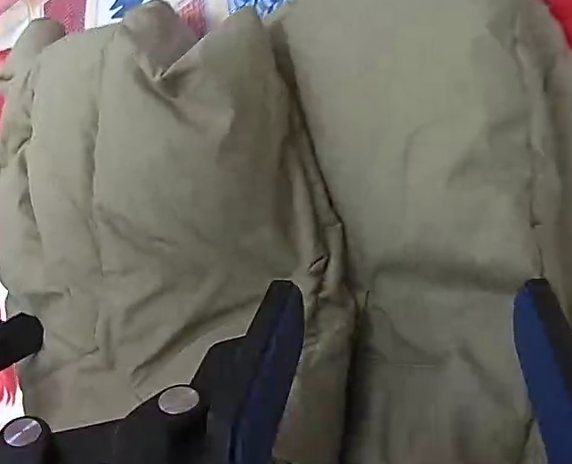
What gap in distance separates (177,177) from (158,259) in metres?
0.03

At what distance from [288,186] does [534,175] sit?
0.08 meters

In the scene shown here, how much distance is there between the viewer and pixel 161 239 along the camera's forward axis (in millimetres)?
176

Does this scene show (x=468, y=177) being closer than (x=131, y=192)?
Yes

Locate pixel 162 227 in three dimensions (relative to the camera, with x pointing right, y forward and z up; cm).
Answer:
(-4.0, 17.5, 0.1)

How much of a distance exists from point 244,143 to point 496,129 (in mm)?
78

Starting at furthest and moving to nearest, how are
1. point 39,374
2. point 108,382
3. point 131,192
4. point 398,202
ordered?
point 39,374
point 108,382
point 131,192
point 398,202

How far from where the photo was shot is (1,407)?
0.49 m

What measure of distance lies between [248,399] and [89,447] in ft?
0.10

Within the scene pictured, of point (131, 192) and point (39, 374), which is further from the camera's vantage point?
point (39, 374)

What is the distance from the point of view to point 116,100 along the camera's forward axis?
17.9cm

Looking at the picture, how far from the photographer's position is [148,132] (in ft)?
0.56

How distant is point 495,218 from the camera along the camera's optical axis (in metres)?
0.13

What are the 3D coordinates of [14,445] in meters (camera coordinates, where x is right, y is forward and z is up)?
(-0.046, 0.077, -0.036)

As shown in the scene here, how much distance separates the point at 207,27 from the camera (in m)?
0.35

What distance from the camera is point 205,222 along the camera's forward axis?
0.17 m

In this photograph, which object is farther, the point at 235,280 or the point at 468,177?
the point at 235,280

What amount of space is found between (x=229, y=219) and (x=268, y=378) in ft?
0.27

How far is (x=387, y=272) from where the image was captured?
0.529ft

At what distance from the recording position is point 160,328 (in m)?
0.18

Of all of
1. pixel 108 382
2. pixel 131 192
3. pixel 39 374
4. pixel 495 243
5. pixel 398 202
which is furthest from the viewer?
pixel 39 374

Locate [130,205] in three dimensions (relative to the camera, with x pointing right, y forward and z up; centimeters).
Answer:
(-5.2, 17.5, 0.7)

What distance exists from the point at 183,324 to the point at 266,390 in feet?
0.29
